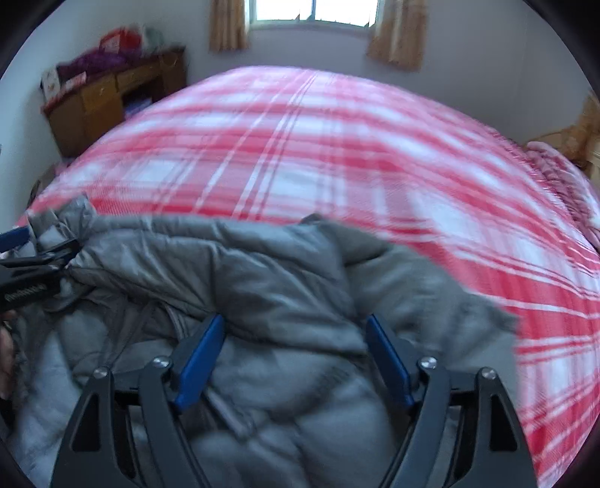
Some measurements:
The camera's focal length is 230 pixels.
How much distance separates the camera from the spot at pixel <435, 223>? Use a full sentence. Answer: The distance between the lens and the spot at pixel <435, 223> is 0.190 meters.
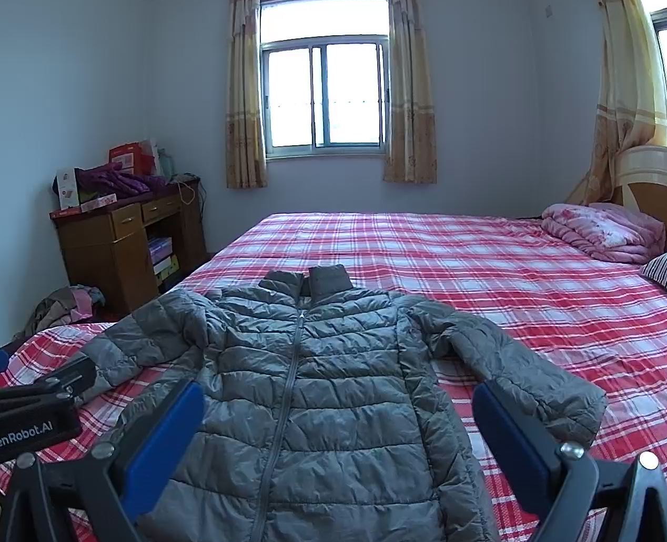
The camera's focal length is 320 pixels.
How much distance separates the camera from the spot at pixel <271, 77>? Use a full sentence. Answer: The distance between the lens and the spot at pixel <271, 77> is 2.334 meters.
